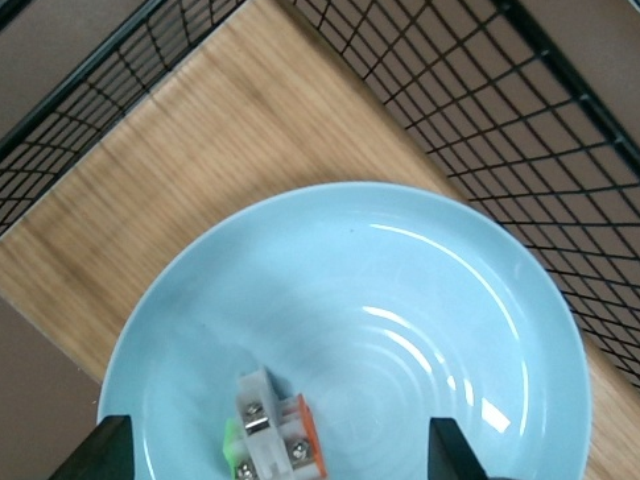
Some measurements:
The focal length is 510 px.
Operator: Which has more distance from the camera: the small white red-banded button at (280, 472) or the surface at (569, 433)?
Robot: the surface at (569, 433)
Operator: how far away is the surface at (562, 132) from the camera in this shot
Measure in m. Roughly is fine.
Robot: roughly 0.38 meters
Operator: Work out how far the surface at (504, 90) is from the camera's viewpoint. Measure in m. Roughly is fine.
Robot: roughly 0.37 meters
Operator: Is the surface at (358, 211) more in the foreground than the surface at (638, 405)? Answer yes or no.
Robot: yes
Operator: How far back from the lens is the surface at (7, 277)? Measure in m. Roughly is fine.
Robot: roughly 0.18 meters
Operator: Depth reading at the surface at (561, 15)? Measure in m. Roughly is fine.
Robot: roughly 0.37 meters
